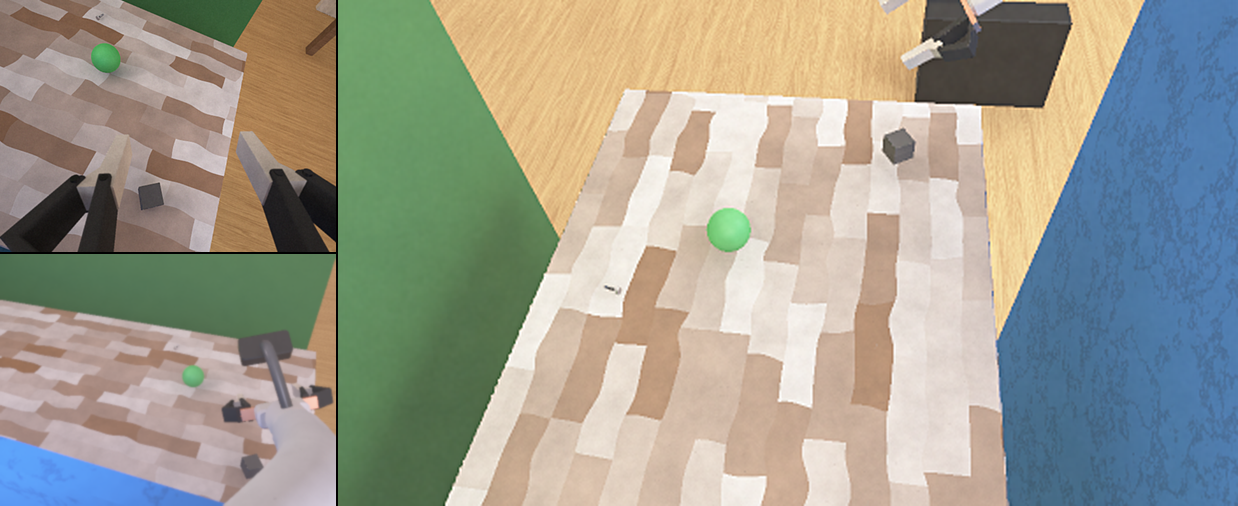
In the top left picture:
With the cube at (150,196) set to zero depth, the ball at (106,58) sits at 75 millimeters.
Of the two, the spot at (285,12) and the bolt at (99,17), the one nearest the camera is the bolt at (99,17).
The distance of the bolt at (99,17) from the ball at (106,58) is about 179 millimeters.
Looking at the spot at (141,12) and the spot at (313,54), the camera sits closer to the spot at (141,12).
Relative to the camera, the spot at (252,95) sits at a depth of 1485 millimeters.
For the spot at (156,30) versus the spot at (48,134), closer to the camera is the spot at (48,134).
Seen from the camera, the spot at (8,197) lies at a depth of 270 millimeters.
